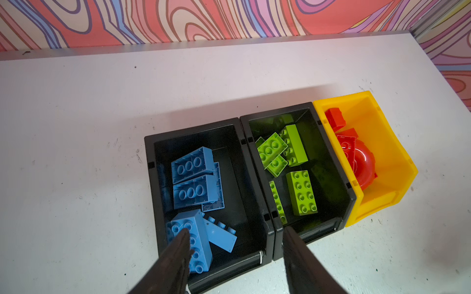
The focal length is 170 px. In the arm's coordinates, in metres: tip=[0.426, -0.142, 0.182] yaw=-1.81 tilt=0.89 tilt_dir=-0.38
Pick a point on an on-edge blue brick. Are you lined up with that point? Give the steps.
On-edge blue brick: pixel (195, 164)
Where the gripper would land if lowered straight down: (218, 229)
Error right in the picture ≈ -0.035 m
Error up in the picture ≈ 0.076 m
Picture right, in the arm's axes = (cos(yaw), sin(yaw)) = (cos(-1.81), sin(-1.81)) = (-0.237, -0.972)
Picture up, in the arm's axes = (-sin(yaw), cos(yaw)) = (0.972, -0.237)
Move = error right * picture right + error up * picture up = -0.035 * (-0.237, -0.972) + 0.076 * (0.972, -0.237) = (0.082, 0.016) m
New position = tip + move = (0.426, -0.142) + (0.082, 0.016) = (0.508, -0.126) m
Distance to move = sqrt(0.082^2 + 0.016^2) = 0.084 m
Lined up (within 0.02 m)? 0.084 >= 0.02, so no
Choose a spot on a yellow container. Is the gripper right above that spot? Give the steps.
Yellow container: pixel (396, 169)
Where the gripper would land if lowered straight down: (218, 229)
Error right in the picture ≈ 0.282 m
Error up in the picture ≈ 0.076 m
Picture right, in the arm's axes = (cos(yaw), sin(yaw)) = (cos(-1.81), sin(-1.81)) = (-0.237, -0.972)
Picture up, in the arm's axes = (-sin(yaw), cos(yaw)) = (0.972, -0.237)
Move = error right * picture right + error up * picture up = 0.282 * (-0.237, -0.972) + 0.076 * (0.972, -0.237) = (0.007, -0.292) m
New position = tip + move = (0.426, -0.142) + (0.007, -0.292) = (0.433, -0.434) m
Distance to move = sqrt(0.007^2 + (-0.292)^2) = 0.292 m
Lined up (within 0.02 m)? 0.292 >= 0.02, so no
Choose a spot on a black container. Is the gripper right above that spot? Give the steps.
Black container: pixel (334, 194)
Where the gripper would land if lowered straight down: (218, 229)
Error right in the picture ≈ 0.164 m
Error up in the picture ≈ 0.040 m
Picture right, in the arm's axes = (cos(yaw), sin(yaw)) = (cos(-1.81), sin(-1.81)) = (-0.237, -0.972)
Picture up, in the arm's axes = (-sin(yaw), cos(yaw)) = (0.972, -0.237)
Move = error right * picture right + error up * picture up = 0.164 * (-0.237, -0.972) + 0.040 * (0.972, -0.237) = (0.000, -0.169) m
New position = tip + move = (0.426, -0.142) + (0.000, -0.169) = (0.426, -0.311) m
Distance to move = sqrt(0.000^2 + (-0.169)^2) = 0.169 m
Lined up (within 0.02 m)? 0.169 >= 0.02, so no
